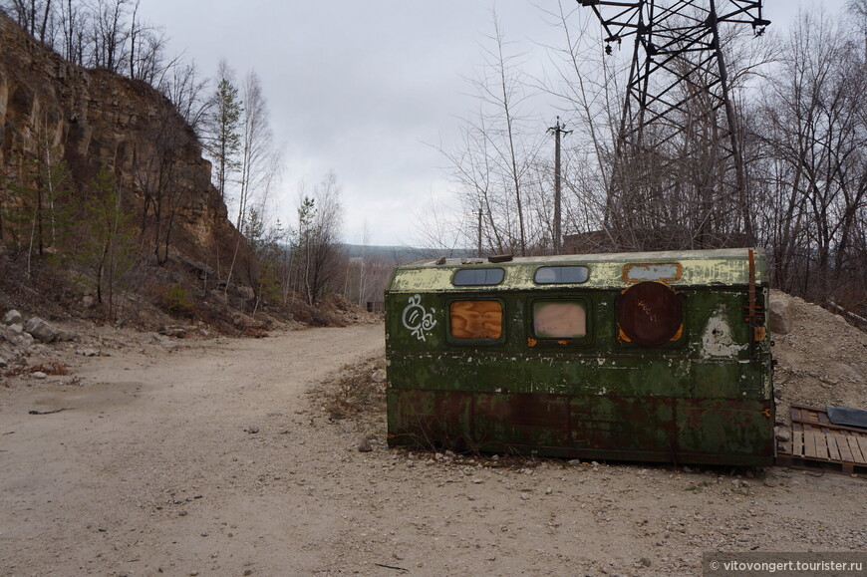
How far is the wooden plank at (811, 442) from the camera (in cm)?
562.9
